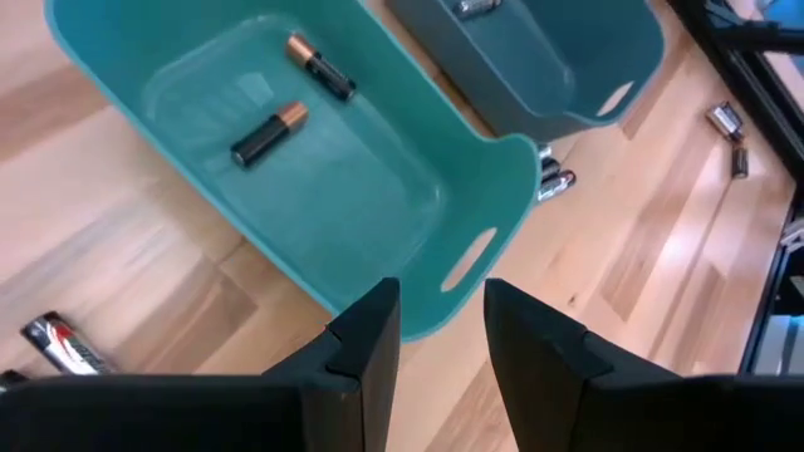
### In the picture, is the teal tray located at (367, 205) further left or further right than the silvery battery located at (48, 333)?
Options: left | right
right

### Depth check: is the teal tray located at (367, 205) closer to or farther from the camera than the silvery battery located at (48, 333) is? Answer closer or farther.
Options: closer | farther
farther

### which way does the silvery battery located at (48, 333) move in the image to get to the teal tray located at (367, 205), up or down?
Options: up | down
up

